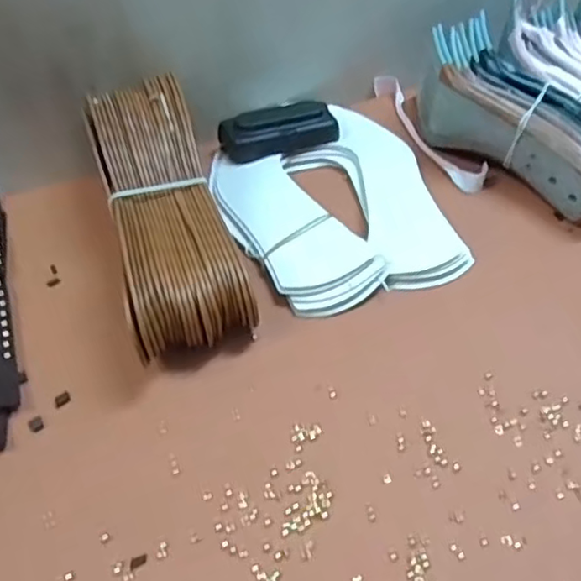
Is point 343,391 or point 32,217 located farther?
point 32,217

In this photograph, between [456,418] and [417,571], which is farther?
[456,418]

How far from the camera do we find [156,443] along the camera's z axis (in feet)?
1.229

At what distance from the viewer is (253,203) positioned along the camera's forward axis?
50.5 cm

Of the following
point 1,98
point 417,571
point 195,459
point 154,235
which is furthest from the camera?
point 1,98

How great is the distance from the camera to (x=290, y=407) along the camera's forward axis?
39.2 centimetres

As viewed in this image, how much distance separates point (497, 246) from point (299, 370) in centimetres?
20.1

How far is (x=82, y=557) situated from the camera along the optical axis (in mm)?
328

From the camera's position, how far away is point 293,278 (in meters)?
0.444

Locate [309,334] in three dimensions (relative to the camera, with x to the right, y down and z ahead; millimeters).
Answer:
(13, 31, 429)

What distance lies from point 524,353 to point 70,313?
319 mm

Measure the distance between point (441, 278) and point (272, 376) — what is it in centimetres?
15.2

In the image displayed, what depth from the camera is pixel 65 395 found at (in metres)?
0.396

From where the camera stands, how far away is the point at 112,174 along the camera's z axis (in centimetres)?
44.4

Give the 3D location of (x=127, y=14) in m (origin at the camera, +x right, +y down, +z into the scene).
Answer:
(-0.130, -0.220, 0.492)

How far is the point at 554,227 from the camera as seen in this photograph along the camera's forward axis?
19.94 inches

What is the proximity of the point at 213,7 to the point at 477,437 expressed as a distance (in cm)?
39.9

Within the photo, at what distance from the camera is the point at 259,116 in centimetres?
54.5

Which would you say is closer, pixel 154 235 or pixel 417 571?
pixel 417 571

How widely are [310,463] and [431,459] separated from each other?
7.3 cm

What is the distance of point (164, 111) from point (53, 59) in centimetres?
10.0

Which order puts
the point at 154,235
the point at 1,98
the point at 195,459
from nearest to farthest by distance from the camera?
1. the point at 195,459
2. the point at 154,235
3. the point at 1,98

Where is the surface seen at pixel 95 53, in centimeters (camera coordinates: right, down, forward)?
(-15.7, -19.1, 50.0)
